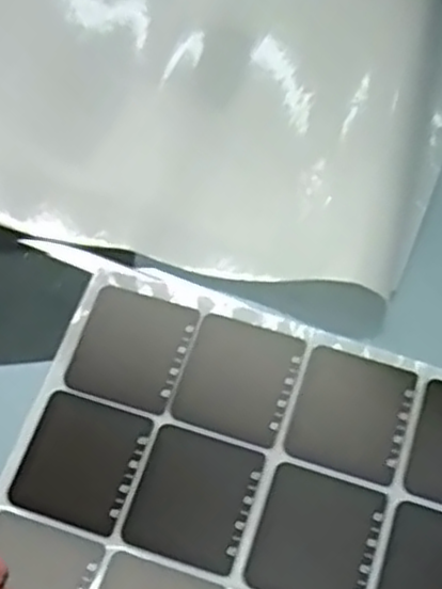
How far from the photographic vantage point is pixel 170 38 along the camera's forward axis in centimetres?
45.6

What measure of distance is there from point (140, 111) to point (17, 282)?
11.5 centimetres

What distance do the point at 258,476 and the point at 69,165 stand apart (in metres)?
0.185

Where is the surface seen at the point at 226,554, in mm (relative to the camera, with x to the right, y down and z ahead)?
(2, 108, 319)

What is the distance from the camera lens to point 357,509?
33.0 centimetres

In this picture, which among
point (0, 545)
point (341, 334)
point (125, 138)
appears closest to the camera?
point (0, 545)

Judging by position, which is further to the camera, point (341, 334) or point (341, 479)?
point (341, 334)

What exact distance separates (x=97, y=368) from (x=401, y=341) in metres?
0.141

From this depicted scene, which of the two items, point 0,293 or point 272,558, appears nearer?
point 272,558

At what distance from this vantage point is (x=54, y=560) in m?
0.313

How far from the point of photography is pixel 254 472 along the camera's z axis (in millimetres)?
336

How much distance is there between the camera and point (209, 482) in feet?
1.094

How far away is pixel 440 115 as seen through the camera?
417mm

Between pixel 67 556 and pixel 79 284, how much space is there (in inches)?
5.03

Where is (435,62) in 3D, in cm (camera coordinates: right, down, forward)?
(11.3, -12.1, 43.7)

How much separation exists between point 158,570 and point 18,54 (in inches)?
11.00

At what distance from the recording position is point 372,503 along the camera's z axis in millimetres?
331

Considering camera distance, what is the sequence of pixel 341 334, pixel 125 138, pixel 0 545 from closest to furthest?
pixel 0 545
pixel 341 334
pixel 125 138

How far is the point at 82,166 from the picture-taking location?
407mm

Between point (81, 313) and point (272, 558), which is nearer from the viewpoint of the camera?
point (272, 558)

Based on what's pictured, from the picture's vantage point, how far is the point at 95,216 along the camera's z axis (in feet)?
1.299

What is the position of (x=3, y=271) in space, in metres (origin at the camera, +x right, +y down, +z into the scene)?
(-0.106, -0.011, 0.384)

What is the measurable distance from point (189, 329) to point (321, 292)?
6.5 centimetres
